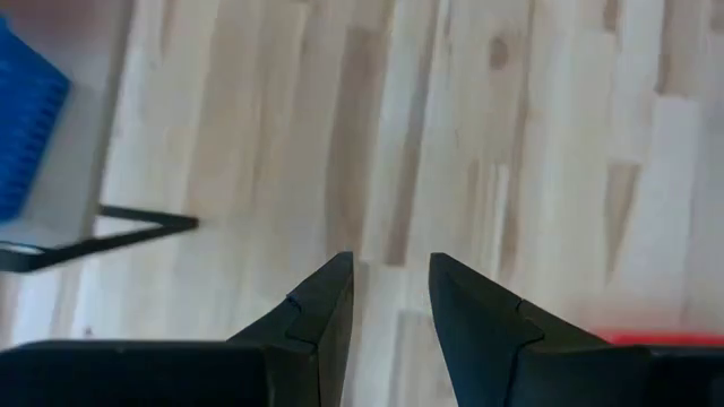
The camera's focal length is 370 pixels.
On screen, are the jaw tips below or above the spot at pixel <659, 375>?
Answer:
above
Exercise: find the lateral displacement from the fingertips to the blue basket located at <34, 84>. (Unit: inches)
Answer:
7.2 left
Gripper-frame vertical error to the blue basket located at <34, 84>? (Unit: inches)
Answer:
2.0 up
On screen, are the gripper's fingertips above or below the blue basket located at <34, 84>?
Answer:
below
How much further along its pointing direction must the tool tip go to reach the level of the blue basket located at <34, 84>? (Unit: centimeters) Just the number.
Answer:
10.2
